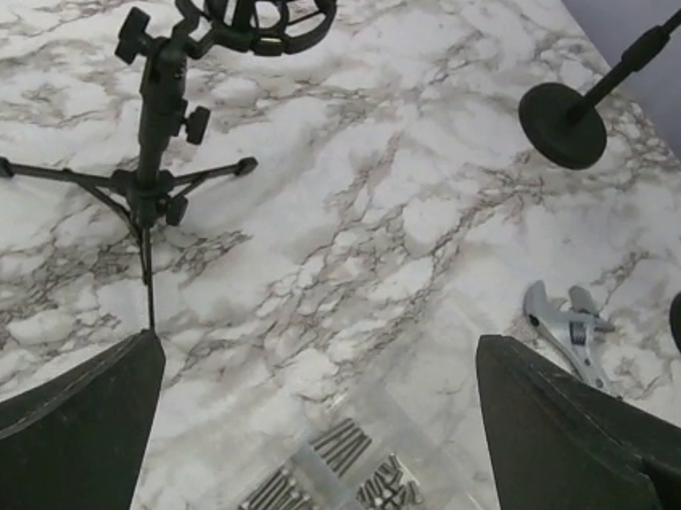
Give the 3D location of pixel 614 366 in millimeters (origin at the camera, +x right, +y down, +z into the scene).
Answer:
(258, 105, 585)

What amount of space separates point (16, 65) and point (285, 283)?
274 mm

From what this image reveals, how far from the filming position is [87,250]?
0.46 metres

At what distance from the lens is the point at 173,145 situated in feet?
1.71

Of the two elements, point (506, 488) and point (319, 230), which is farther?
point (319, 230)

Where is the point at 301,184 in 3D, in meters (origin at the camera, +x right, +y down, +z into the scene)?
(-0.033, -0.061, 0.549)

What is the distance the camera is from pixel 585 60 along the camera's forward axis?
0.79 meters

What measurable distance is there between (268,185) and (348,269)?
9.8 centimetres

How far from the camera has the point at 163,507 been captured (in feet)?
1.31

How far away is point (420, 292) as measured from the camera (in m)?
0.54

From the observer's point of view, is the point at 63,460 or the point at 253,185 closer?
the point at 63,460

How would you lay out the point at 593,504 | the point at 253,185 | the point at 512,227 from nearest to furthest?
the point at 593,504 → the point at 253,185 → the point at 512,227

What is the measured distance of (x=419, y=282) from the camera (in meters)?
0.55

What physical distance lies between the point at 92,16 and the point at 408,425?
1.423 ft

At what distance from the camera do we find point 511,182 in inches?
25.29

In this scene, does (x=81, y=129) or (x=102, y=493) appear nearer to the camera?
(x=102, y=493)

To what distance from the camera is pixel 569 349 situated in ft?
1.84

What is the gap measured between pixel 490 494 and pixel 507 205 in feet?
0.92

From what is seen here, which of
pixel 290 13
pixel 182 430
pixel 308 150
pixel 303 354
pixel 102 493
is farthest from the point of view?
pixel 308 150

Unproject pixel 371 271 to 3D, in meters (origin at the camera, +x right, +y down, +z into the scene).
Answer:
(0.026, 0.014, 0.535)

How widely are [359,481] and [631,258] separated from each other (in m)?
0.40

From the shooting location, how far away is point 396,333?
0.52 metres

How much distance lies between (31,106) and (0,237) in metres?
0.11
